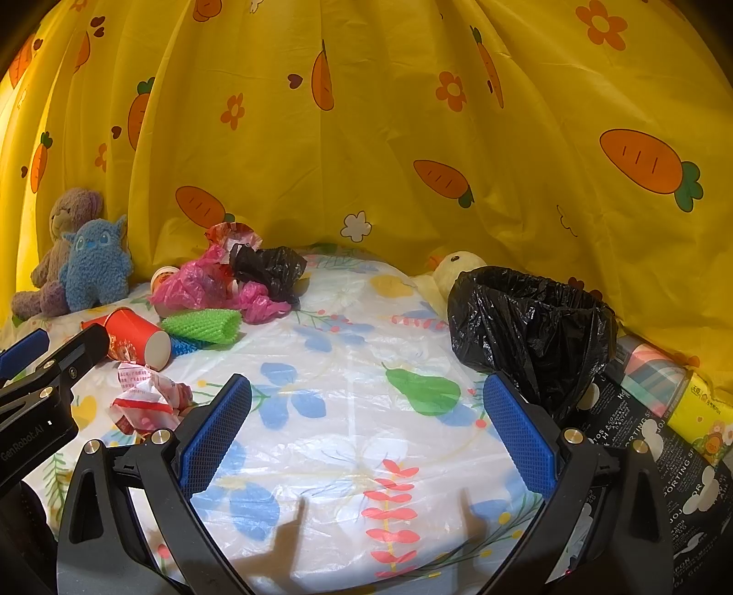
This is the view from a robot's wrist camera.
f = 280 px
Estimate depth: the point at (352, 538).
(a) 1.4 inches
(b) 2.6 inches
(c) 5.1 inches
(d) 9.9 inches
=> (c)
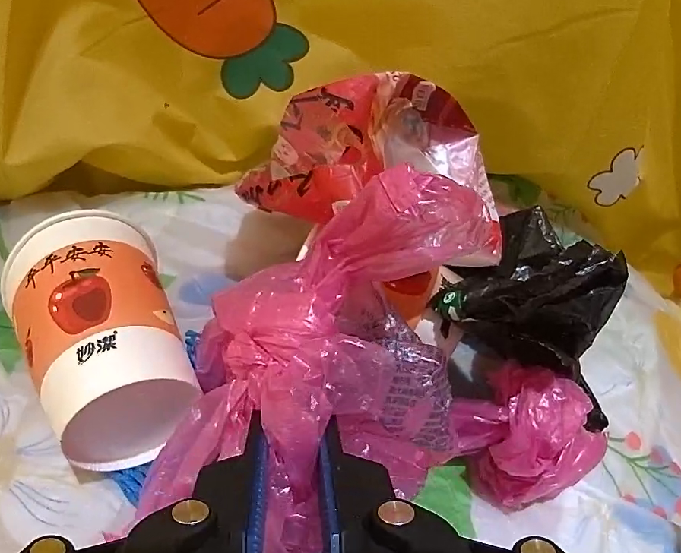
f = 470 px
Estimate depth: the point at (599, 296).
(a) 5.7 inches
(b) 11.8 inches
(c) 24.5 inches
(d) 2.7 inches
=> (a)
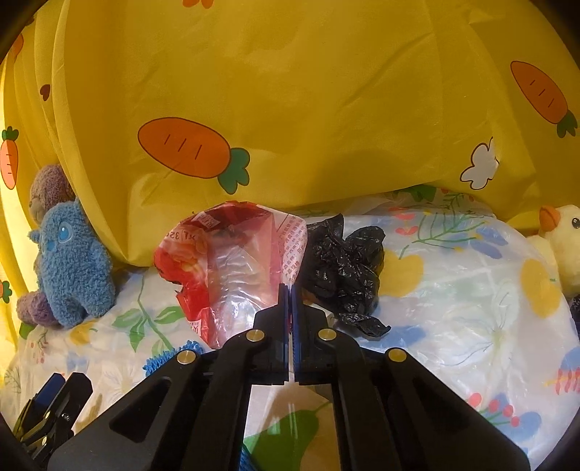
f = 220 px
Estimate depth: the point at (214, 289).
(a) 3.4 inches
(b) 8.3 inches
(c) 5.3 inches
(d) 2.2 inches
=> (c)
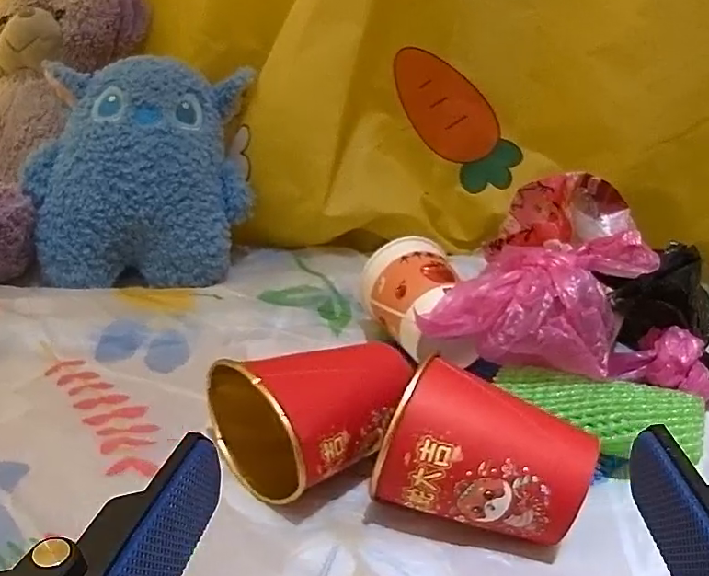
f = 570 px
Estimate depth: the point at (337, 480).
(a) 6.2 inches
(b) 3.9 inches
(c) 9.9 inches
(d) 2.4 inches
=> (c)
